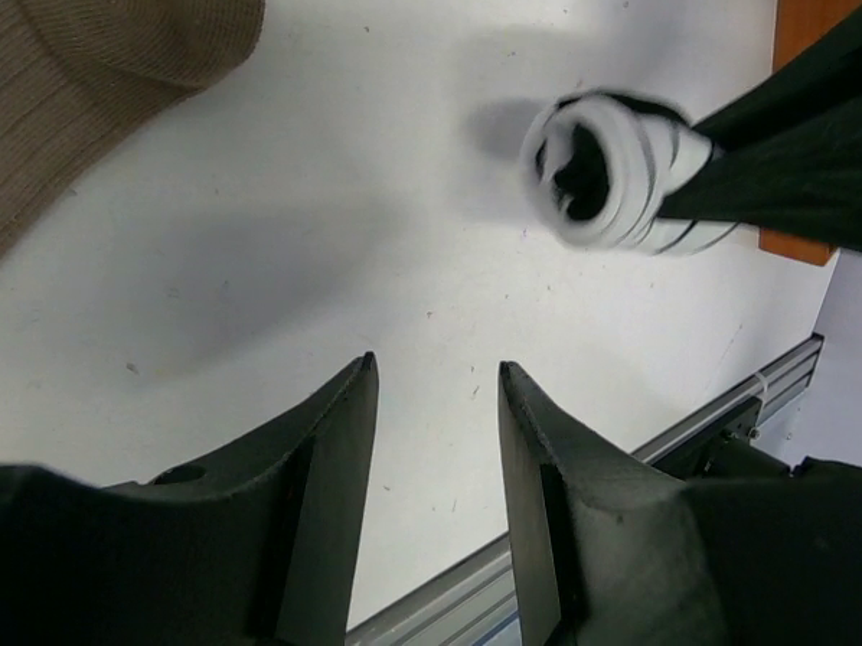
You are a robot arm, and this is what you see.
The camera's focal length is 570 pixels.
Check whether the tan fabric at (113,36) sits less than 80 millimetres away from the jaw tips.
A: No
B: Yes
A

